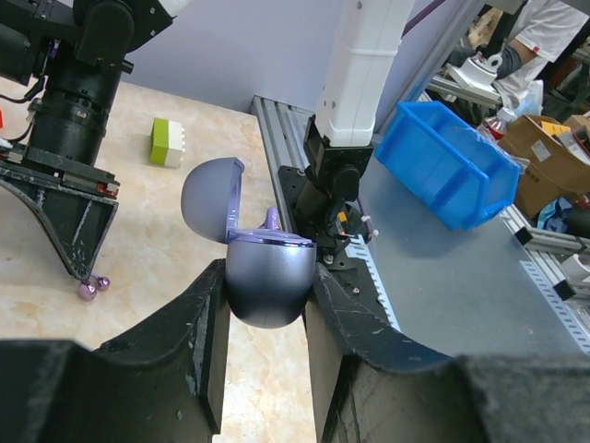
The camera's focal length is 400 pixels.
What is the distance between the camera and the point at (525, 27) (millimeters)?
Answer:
1476 millimeters
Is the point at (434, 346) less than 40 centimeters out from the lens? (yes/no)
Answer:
no
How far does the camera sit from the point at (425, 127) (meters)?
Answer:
0.696 meters
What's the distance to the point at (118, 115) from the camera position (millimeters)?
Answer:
566 millimeters
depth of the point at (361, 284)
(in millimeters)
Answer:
527 millimeters
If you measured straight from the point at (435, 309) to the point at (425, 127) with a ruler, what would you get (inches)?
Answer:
12.3 inches
